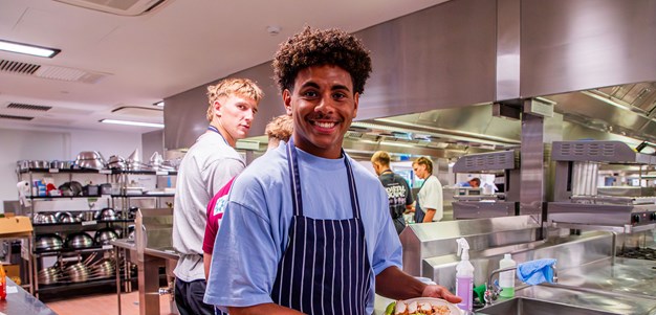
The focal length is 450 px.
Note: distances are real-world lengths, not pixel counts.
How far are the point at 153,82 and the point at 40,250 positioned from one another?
99.2 inches

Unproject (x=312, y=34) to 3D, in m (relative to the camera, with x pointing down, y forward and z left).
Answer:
(-0.29, 1.05, 0.04)

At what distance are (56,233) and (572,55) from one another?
621 cm

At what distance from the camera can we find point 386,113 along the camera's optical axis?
3541mm

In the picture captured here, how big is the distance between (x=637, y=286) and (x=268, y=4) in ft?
9.25

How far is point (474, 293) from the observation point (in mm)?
1891

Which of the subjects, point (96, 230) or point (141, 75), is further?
point (96, 230)

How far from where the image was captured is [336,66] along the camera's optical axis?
1.04m

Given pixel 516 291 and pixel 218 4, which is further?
pixel 218 4

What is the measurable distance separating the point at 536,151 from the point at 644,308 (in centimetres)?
126

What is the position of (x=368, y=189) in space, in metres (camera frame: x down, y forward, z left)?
(0.08, 1.16, -0.10)

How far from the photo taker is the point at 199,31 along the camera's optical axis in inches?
148

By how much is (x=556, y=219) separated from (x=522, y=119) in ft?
2.32

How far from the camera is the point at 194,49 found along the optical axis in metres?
4.26

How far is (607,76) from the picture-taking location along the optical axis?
241 cm

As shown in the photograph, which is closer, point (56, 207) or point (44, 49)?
point (44, 49)

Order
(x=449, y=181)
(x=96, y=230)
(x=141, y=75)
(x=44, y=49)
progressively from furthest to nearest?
1. (x=449, y=181)
2. (x=96, y=230)
3. (x=141, y=75)
4. (x=44, y=49)

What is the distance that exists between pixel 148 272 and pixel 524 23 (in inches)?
128

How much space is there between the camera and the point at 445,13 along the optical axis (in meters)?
3.13

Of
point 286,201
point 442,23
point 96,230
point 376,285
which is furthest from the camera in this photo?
point 96,230

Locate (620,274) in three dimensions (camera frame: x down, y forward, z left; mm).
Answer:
(671, 2561, -1674)

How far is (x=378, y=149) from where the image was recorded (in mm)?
5723

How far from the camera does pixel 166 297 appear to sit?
5.61m
